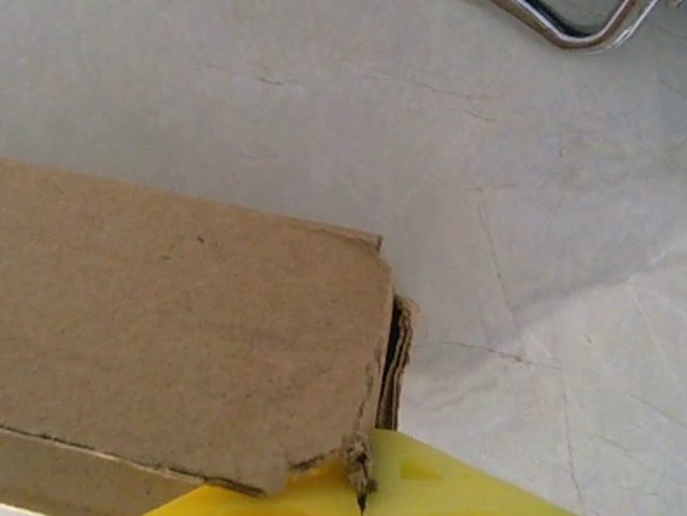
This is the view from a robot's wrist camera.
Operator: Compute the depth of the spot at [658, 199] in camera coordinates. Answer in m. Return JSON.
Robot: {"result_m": 0.221}
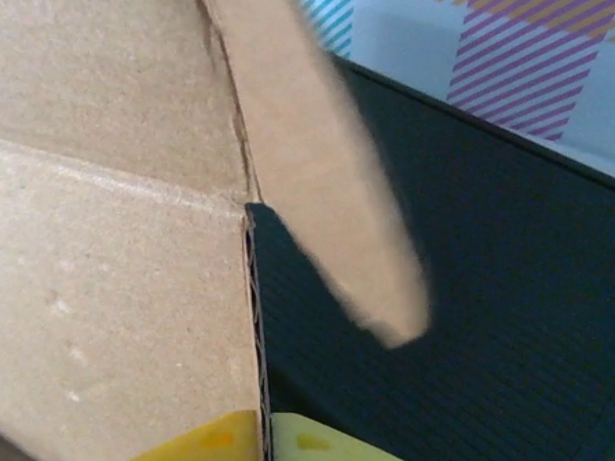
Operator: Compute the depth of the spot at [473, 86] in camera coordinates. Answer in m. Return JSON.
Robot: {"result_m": 0.418}
